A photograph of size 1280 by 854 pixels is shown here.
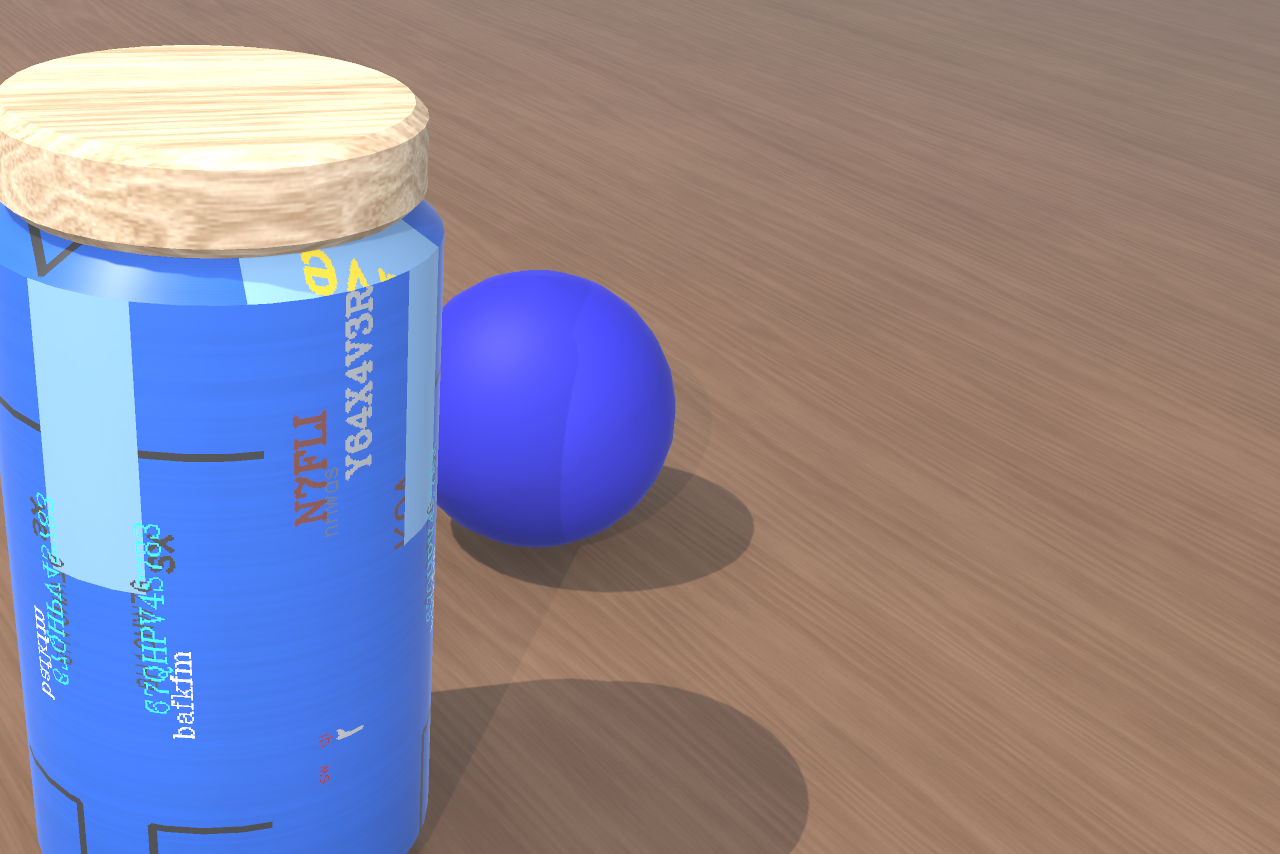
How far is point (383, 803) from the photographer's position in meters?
0.274

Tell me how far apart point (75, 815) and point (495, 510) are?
0.130 metres

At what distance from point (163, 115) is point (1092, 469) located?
1.023ft

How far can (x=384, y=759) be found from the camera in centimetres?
27.0

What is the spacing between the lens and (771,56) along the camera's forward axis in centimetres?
90.7

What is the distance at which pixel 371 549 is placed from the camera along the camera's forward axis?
9.81 inches

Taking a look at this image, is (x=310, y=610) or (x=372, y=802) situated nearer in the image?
(x=310, y=610)

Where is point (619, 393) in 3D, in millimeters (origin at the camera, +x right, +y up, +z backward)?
(-5, 8, -366)

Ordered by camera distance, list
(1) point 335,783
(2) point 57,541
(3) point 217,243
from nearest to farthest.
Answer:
(3) point 217,243, (2) point 57,541, (1) point 335,783

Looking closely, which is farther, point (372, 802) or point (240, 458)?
point (372, 802)

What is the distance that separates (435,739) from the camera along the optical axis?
32.7cm

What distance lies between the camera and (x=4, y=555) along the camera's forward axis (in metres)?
0.376

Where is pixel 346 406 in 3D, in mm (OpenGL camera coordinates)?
(-42, 3, -235)

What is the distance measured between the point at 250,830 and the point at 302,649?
34mm

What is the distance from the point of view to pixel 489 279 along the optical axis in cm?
38.4

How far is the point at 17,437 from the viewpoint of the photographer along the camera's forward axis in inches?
9.34

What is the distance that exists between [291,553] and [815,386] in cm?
28.4

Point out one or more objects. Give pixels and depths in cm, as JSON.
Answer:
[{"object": "jar", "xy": [220, 448], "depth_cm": 22.8}]
